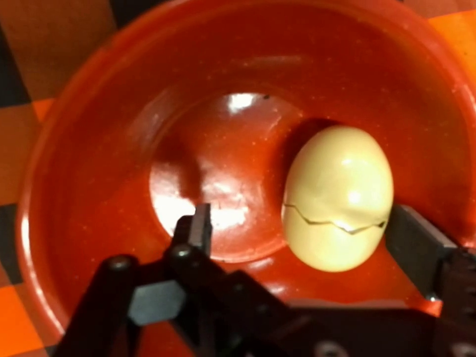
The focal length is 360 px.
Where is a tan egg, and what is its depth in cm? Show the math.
Position in the image: (337, 198)
Edges: (322, 271), (353, 127)
Apparent size = sqrt((353 - 322)^2 + (271 - 127)^2) = 147 px
True size: about 6.1 cm
Distance = focal length * true size / apparent size = 360 * 6.1 / 147 = 14.9 cm
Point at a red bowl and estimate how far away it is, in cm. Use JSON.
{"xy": [29, 228], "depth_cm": 12.2}
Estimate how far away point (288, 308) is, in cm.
8.8
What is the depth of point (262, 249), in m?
0.194
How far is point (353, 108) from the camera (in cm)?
15.5
